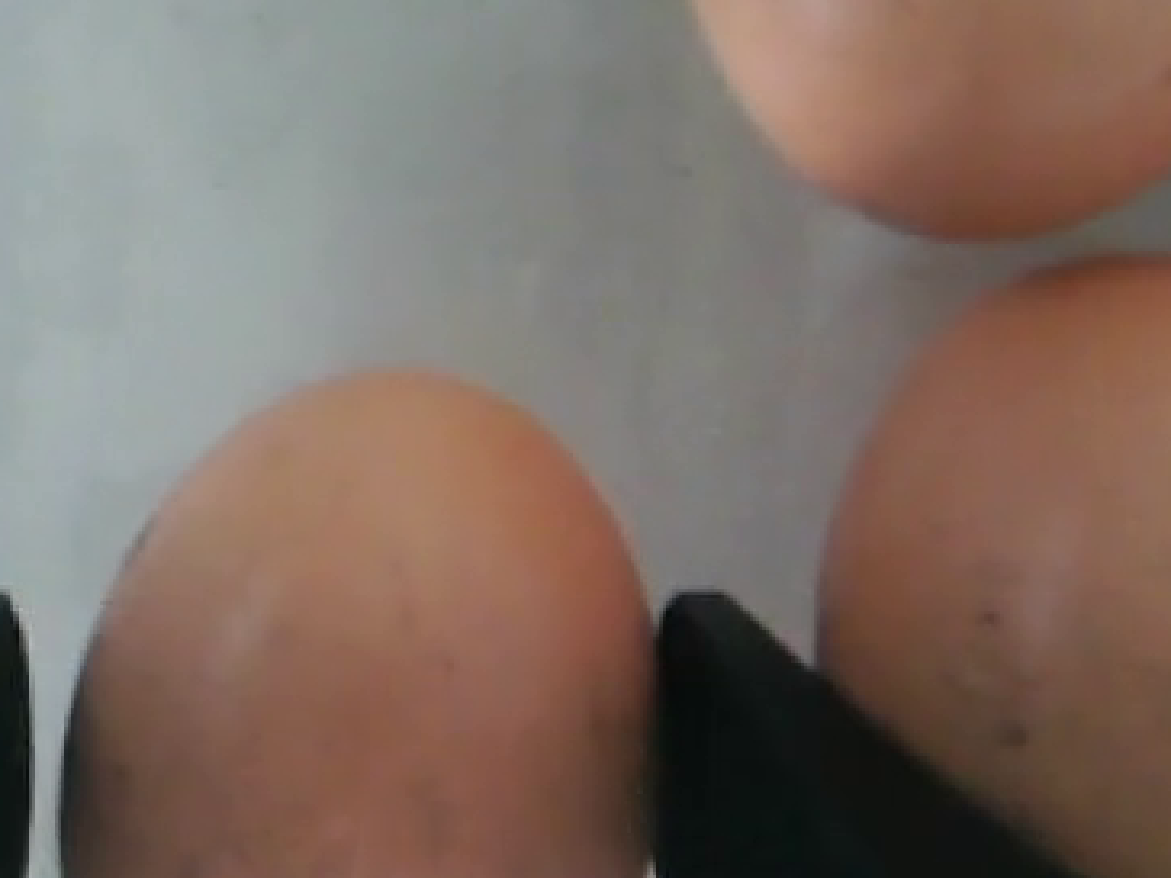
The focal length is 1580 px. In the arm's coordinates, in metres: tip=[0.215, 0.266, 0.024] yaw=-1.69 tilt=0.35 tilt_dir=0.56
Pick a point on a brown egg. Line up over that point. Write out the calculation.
Brown egg: pixel (352, 779)
Spot straight below the gripper: (358, 704)
Offset right in the picture ≈ 0.004 m
Offset up in the picture ≈ 0.005 m (measured parallel to the ground, though from here the point appears below the landing spot)
Picture right, in the arm's axes = (cos(yaw), sin(yaw)) = (cos(-1.69), sin(-1.69)) = (-0.119, -0.993)
Picture up, in the arm's axes = (-sin(yaw), cos(yaw)) = (0.993, -0.119)
Move = offset right × picture right + offset up × picture up = 0.004 × (-0.119, -0.993) + 0.005 × (0.993, -0.119) = (0.004, -0.005) m
Target = tip + move = (0.215, 0.266) + (0.004, -0.005) = (0.219, 0.261) m
Length of the move = √(0.004² + (-0.005)²) = 0.006 m
Lined up before moving (within 0.02 m)? 0.006 < 0.02, so yes
